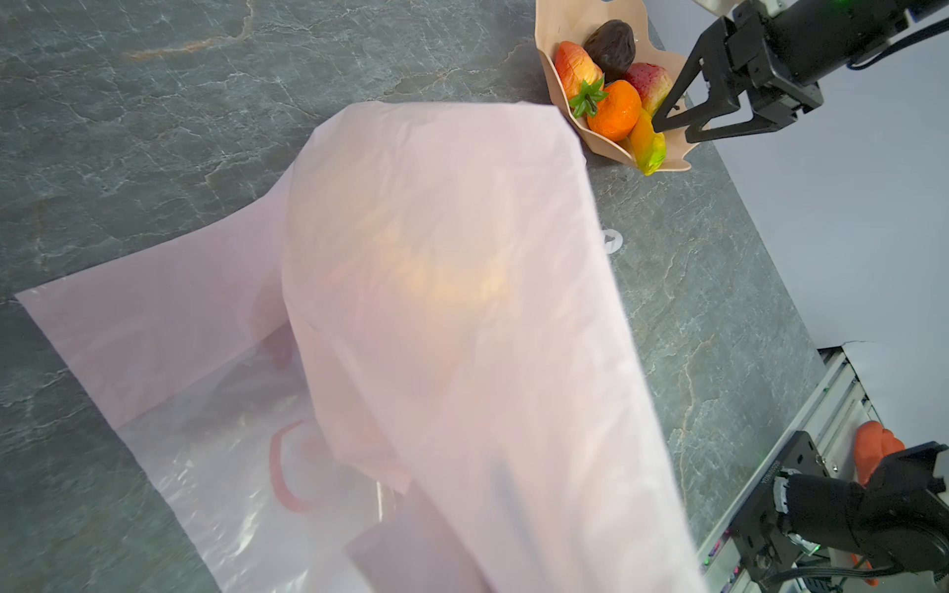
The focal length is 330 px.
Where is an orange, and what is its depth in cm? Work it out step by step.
Position in the image: (614, 120)
Endpoints: (602, 101), (636, 123)
Size in pixels = √((636 - 602)² + (123 - 101)²) = 40 px
Real size ≈ 4.5 cm
Depth = focal length · real size / size in pixels = 330 · 4.5 / 40 = 37.1 cm
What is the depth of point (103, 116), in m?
0.214
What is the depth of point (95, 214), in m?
0.200
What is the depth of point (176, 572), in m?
0.174
